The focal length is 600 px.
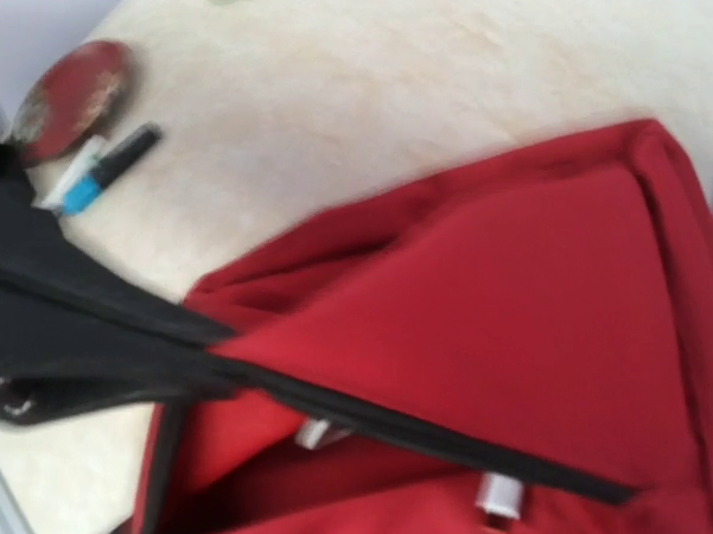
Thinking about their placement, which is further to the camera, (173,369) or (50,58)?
(50,58)

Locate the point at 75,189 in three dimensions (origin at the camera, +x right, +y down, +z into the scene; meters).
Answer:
(-0.248, -0.069, 0.503)

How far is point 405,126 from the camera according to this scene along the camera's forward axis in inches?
16.35

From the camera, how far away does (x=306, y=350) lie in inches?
5.67

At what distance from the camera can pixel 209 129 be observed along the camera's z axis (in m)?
0.49

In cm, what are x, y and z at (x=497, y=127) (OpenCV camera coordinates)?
(9.3, -9.1, 38.6)

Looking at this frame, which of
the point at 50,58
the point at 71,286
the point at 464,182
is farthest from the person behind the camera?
the point at 50,58

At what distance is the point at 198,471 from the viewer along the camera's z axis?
0.19m

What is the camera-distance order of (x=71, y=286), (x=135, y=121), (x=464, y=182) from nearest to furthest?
(x=71, y=286)
(x=464, y=182)
(x=135, y=121)

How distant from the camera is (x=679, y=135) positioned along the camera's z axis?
0.34 m

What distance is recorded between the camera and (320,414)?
0.454 ft

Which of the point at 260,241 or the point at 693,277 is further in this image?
the point at 260,241

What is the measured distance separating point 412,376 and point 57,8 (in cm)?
71.9

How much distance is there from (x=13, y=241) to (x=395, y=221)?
21.8 centimetres

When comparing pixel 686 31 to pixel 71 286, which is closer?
pixel 71 286

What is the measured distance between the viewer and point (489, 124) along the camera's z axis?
0.39 metres

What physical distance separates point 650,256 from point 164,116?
0.45m

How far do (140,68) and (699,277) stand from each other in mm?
549

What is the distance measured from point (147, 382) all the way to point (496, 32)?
1.224 feet

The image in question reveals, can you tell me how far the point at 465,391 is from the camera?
0.482 feet

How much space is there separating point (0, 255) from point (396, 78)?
35.7 centimetres

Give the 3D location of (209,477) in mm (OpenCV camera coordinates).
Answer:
(-50, 71, 195)

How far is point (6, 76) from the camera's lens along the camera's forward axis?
0.65m
